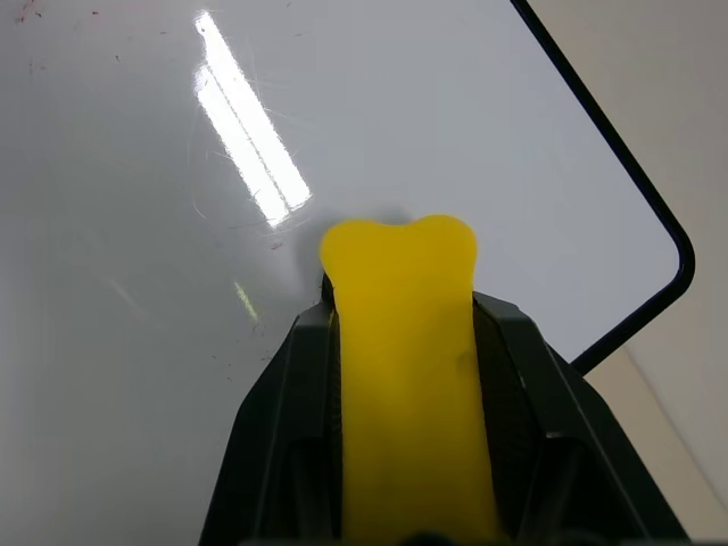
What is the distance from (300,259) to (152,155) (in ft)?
0.15

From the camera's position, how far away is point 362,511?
0.07m

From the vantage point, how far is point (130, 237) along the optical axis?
0.347 feet

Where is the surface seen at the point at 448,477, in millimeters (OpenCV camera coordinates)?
(15, 35, 75)

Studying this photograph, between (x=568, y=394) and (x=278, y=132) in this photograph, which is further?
(x=278, y=132)

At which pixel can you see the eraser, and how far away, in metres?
[404,342], 0.086 metres

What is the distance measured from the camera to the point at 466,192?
12.0 centimetres

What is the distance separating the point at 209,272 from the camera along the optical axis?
0.11 metres

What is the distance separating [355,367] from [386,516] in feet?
0.08

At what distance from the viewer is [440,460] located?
7.7 cm

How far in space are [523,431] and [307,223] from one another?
70 mm

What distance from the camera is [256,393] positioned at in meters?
0.07

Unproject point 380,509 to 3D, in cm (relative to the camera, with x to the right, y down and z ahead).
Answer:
(0.4, 3.8, 7.3)

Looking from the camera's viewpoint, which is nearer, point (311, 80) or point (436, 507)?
point (436, 507)

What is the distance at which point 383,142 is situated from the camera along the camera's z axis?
0.393ft

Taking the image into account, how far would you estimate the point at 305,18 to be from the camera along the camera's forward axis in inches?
4.76

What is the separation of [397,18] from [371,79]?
0.02 m

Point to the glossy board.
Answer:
[138,286]
